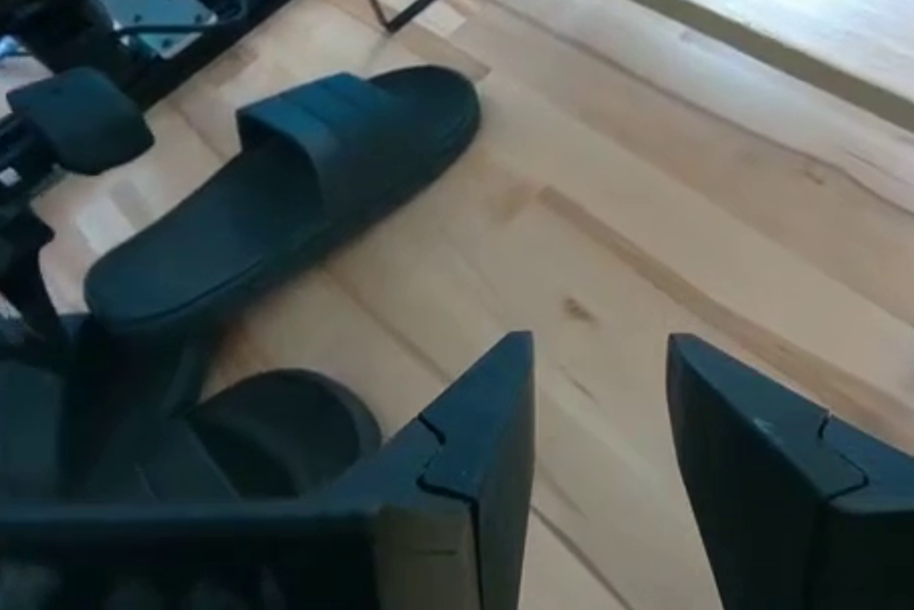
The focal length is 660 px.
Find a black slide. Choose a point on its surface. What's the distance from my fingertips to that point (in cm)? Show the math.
Where the fingertips would meet: at (620, 362), depth ≈ 10.9 cm
Black slide: at (352, 140), depth ≈ 36.2 cm
Forward = object depth - fingertip depth = 36.2 - 10.9 = 25.3 cm
Right of the fingertips ≈ -12.4 cm
Down from the fingertips ≈ -7.9 cm
Distance = sqrt(forward^2 + right^2 + down^2) = sqrt(25.3^2 + (-12.4)^2 + (-7.9)^2) = 29.3 cm
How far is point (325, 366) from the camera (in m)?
0.35
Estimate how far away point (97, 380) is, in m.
0.34
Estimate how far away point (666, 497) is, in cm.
28.2
